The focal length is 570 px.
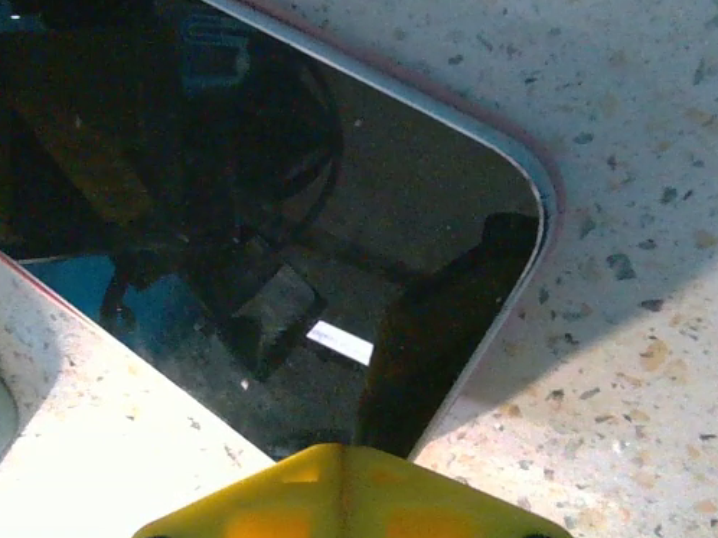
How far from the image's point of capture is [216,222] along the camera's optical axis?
10.9cm

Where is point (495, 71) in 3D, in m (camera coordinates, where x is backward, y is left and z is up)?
(-0.088, -0.021, 0.031)

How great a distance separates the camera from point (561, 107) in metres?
0.087

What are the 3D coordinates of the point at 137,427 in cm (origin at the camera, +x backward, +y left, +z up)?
(-14.0, 5.6, -4.0)

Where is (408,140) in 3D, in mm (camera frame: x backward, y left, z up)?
(-90, -8, 20)

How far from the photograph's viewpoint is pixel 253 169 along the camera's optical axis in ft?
0.335

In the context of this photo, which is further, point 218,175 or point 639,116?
point 218,175

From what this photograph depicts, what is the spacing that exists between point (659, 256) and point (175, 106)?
0.285 feet

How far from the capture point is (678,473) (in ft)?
0.316

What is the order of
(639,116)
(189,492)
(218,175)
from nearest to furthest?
(639,116)
(218,175)
(189,492)

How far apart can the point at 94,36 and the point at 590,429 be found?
4.58 inches

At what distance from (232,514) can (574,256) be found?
0.211 feet

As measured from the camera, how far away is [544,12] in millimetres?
84

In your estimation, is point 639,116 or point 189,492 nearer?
point 639,116

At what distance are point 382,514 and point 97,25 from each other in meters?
0.099

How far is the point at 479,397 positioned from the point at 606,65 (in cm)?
5.9

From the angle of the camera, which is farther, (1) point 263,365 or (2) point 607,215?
(1) point 263,365

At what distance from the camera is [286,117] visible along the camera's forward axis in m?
0.096

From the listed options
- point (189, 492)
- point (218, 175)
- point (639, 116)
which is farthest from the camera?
point (189, 492)

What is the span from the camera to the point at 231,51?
3.79 inches

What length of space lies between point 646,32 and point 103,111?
0.096 meters

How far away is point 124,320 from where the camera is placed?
0.125 m

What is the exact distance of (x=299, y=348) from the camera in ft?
0.363
